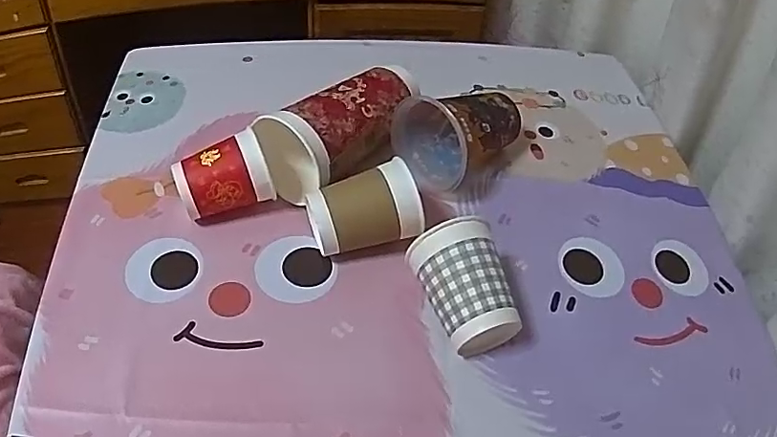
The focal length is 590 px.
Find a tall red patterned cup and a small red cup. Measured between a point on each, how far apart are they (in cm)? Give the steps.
Tall red patterned cup: pixel (320, 140), depth ≈ 55.0 cm
Small red cup: pixel (225, 178), depth ≈ 55.2 cm
Offset in the image plane ≈ 9.7 cm
Depth offset = 55.2 − 55.0 = 0.2 cm
Straight-line distance = √(offset in the image plane² + depth offset²) = √(9.7² + 0.2²) = 9.7 cm
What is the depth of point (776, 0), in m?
0.462
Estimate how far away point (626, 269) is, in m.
0.551
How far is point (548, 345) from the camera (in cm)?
49.9
